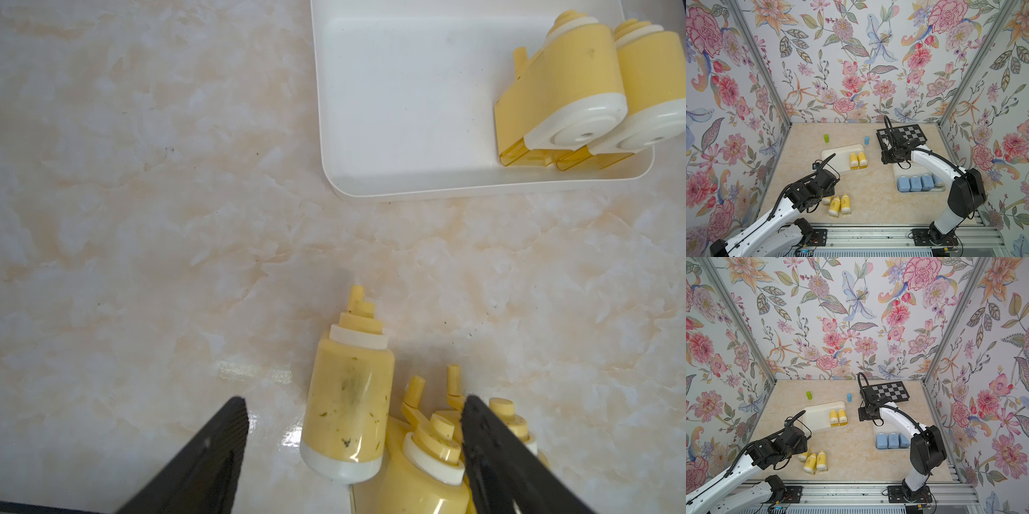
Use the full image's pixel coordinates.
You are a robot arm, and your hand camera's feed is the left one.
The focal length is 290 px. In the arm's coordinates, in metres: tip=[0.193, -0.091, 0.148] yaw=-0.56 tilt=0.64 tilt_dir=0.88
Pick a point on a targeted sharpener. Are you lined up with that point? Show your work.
Targeted sharpener: pixel (345, 422)
Where the gripper would land if lowered vertically: (346, 371)
Offset right in the image ≈ 0.000 m
Offset up in the image ≈ -0.022 m
Image right, in the arm's axes = (cos(yaw), sin(yaw)) = (cos(-0.56), sin(-0.56)) = (0.847, -0.531)
Image up, in the arm's axes = (-sin(yaw), cos(yaw)) = (0.531, 0.847)
Move = offset right · image right + offset up · image up = 0.000 · (0.847, -0.531) + (-0.022) · (0.531, 0.847) = (-0.012, -0.019) m
Goal = tip + move = (0.193, -0.091) + (-0.012, -0.019) = (0.181, -0.110) m
Distance to move = √((-0.012)² + (-0.019)²) = 0.022 m
Lined up (within 0.02 m)? 0.022 ≥ 0.02, so no
